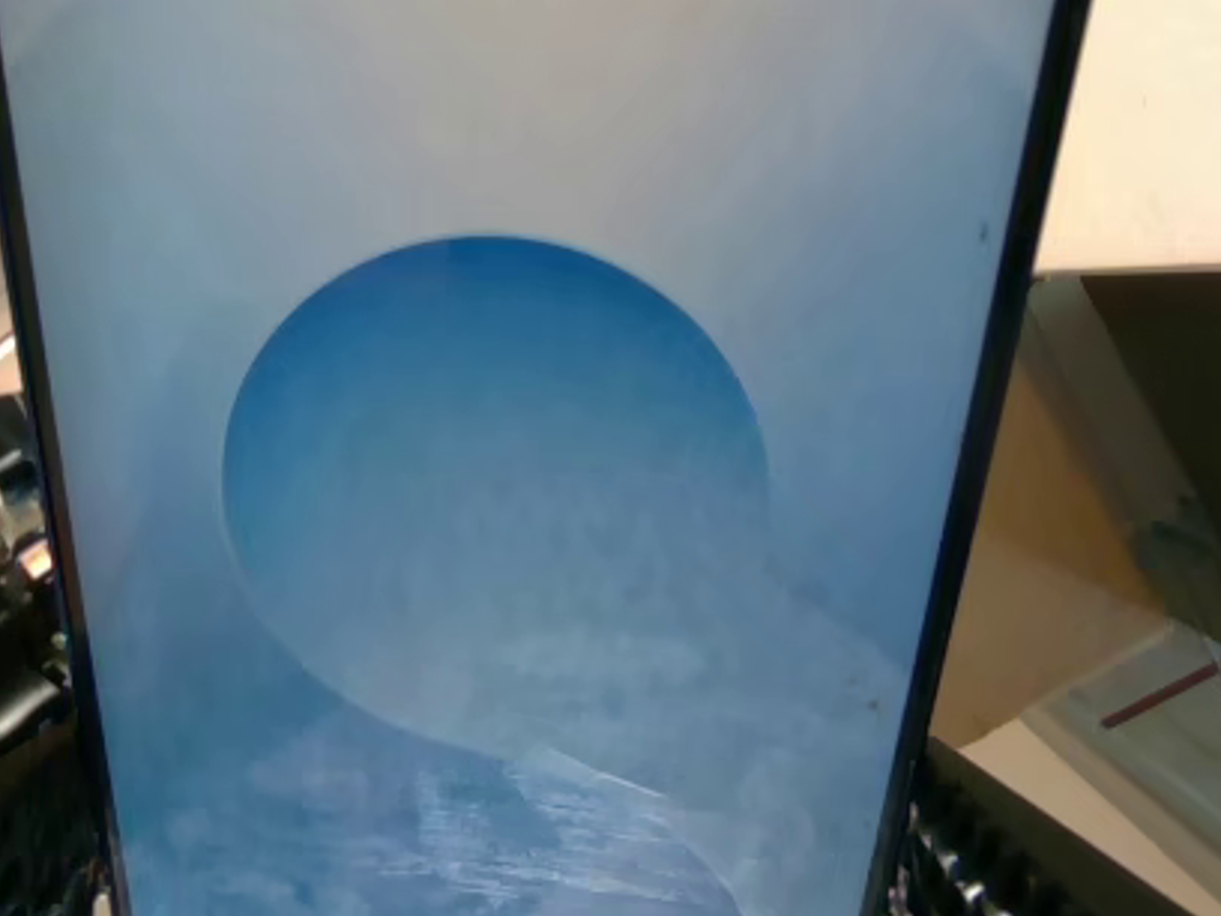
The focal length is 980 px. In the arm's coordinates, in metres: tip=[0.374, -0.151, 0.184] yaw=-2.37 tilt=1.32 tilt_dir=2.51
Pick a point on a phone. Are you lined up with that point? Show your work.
Phone: at (495, 498)
Spot straight below the gripper: (490, 782)
Offset right in the image ≈ 0.017 m
Offset up in the image ≈ 0.015 m
Image right, in the arm's axes = (cos(yaw), sin(yaw)) = (cos(-2.37), sin(-2.37)) = (-0.717, -0.697)
Image up, in the arm's axes = (-sin(yaw), cos(yaw)) = (0.697, -0.717)
Move = offset right * image right + offset up * image up = 0.017 * (-0.717, -0.697) + 0.015 * (0.697, -0.717) = (-0.002, -0.023) m
Goal = tip + move = (0.374, -0.151) + (-0.002, -0.023) = (0.372, -0.174) m
Length of the move = sqrt((-0.002)^2 + (-0.023)^2) = 0.023 m
Lined up (within 0.02 m)? 0.023 >= 0.02, so no
